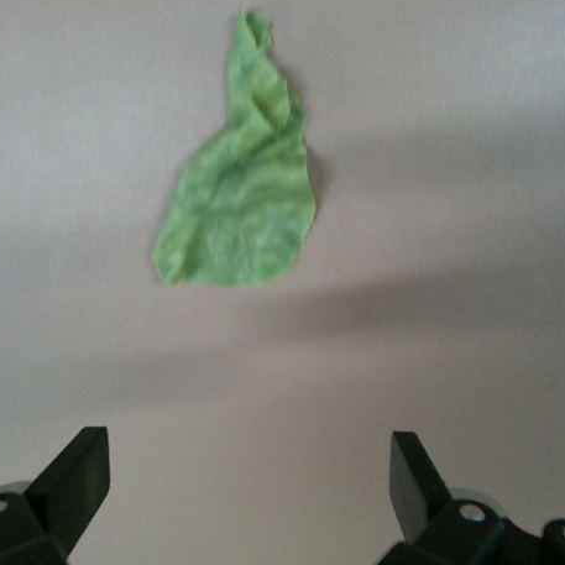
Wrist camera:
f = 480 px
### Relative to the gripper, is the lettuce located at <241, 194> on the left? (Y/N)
Y

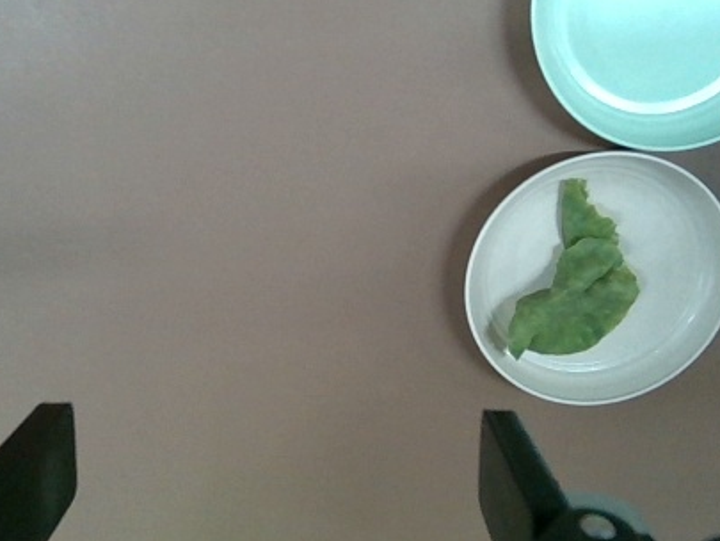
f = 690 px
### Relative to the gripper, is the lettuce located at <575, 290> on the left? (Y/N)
N

